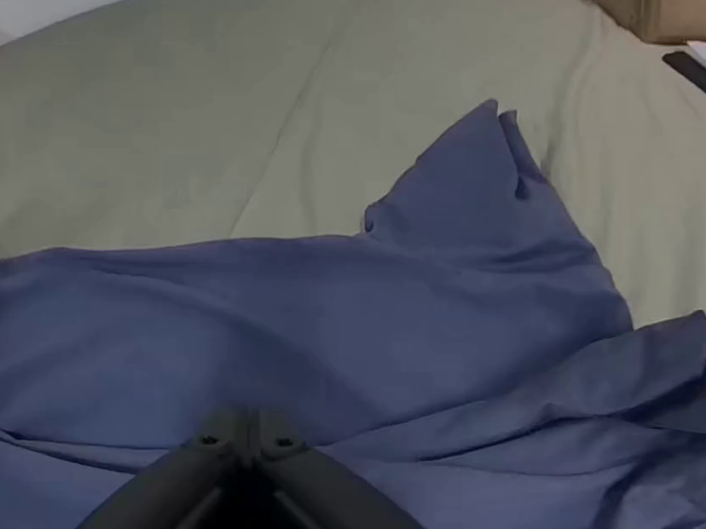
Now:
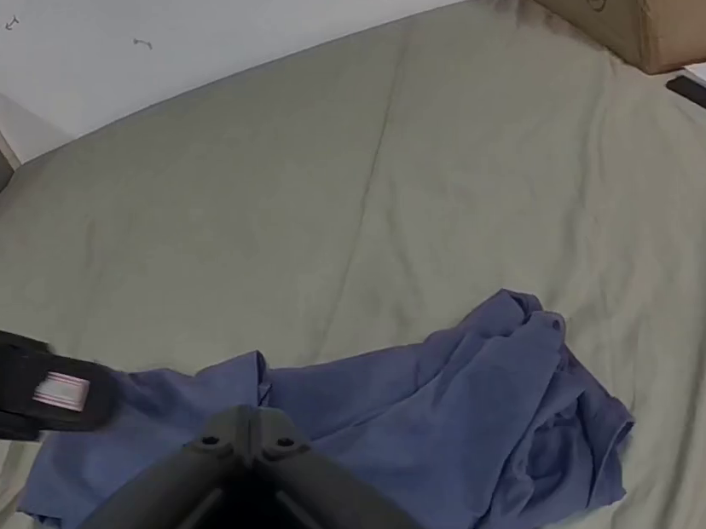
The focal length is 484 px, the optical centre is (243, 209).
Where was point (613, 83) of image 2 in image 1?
[601, 44]
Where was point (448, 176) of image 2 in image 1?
[386, 115]
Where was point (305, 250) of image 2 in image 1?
[202, 181]
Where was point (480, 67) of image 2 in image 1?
[451, 1]
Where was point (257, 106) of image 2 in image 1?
[198, 16]
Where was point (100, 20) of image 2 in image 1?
out of view
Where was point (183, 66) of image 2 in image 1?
out of view
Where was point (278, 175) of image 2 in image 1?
[197, 91]
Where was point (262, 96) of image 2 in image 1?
[206, 6]
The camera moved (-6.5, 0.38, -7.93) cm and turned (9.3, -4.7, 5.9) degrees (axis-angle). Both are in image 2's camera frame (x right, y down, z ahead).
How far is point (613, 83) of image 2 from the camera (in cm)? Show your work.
Match in image 1: (601, 44)
Lens distortion: too large to triangulate
Estimated depth ≈ 50.3 cm
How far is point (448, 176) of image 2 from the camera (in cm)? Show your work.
Match in image 1: (386, 115)
Lens distortion: too large to triangulate
Estimated depth ≈ 49.6 cm
